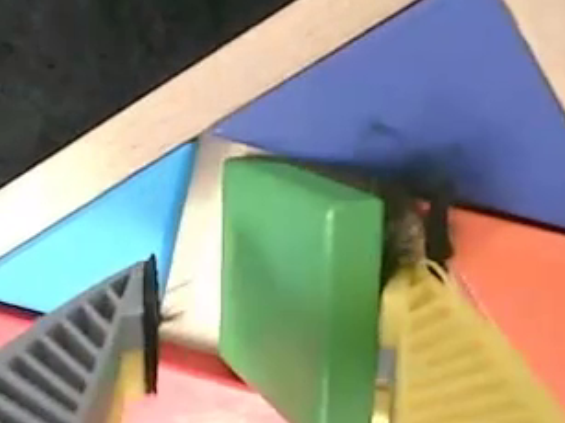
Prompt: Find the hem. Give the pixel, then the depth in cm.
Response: The camera can't see the hem from here.

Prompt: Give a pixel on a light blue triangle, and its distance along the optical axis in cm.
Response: (89,247), 14.1 centimeters

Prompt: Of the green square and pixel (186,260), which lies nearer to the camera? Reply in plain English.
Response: Looking at the green square and pixel (186,260), the camera sits closer to the green square.

